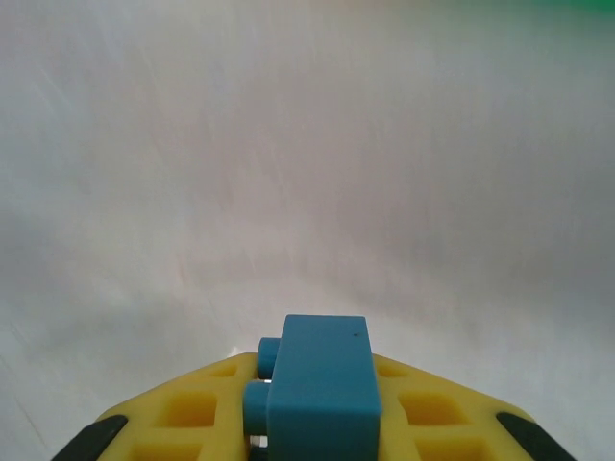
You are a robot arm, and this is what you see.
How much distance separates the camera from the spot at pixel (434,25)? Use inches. The spot at pixel (434,25) sits about 8 in away.
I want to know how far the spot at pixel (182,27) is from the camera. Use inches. Roughly 9 in.
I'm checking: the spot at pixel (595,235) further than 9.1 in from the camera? No
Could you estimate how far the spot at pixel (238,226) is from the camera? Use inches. Around 9 in.
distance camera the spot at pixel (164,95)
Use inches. About 9 in.
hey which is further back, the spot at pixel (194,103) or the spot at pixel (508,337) The spot at pixel (194,103) is the farther one.
